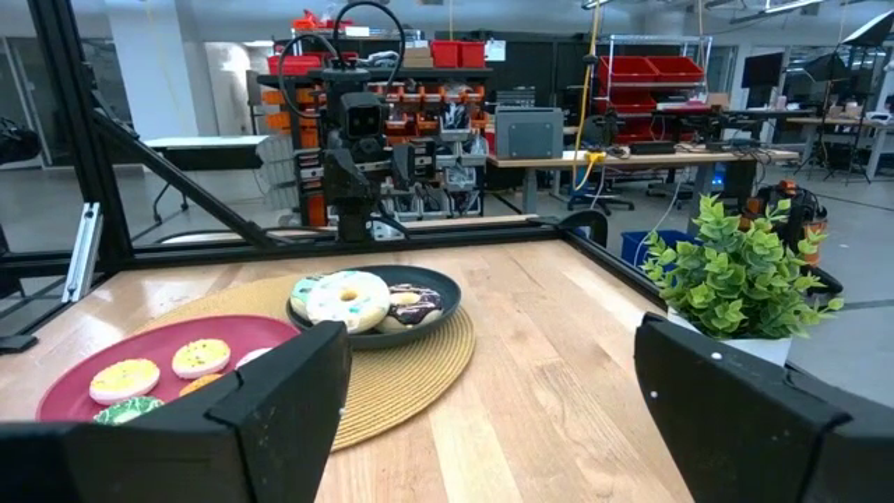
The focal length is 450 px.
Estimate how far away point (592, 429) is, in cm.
34.8
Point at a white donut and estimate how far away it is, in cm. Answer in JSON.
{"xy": [349, 295], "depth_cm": 46.8}
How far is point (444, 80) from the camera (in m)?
2.41
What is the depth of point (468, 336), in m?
0.48
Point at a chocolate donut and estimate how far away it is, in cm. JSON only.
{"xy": [416, 306], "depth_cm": 47.6}
